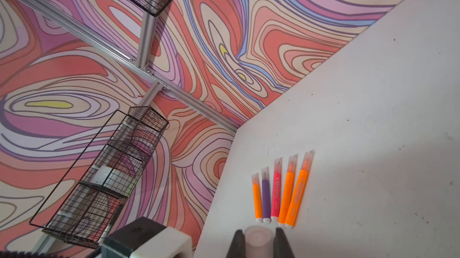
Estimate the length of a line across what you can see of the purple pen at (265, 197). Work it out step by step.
True size ≈ 12.8 cm
Edges: (264, 168), (267, 222)
Size in the image = √((267 - 264)² + (222 - 168)²) = 54 px
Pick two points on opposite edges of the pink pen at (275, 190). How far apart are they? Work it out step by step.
True size ≈ 13.3 cm
Edges: (274, 221), (278, 158)
Size in the image = √((278 - 274)² + (221 - 158)²) = 63 px
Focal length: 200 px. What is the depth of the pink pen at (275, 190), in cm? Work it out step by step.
Distance = focal length · true size / size in the image = 200 · 13.3 / 63 = 42.2 cm
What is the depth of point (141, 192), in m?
0.66
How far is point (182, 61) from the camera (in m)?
0.73
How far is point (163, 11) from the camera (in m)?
0.60
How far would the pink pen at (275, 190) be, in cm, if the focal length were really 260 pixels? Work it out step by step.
Distance = focal length · true size / size in the image = 260 · 13.3 / 63 = 54.9 cm
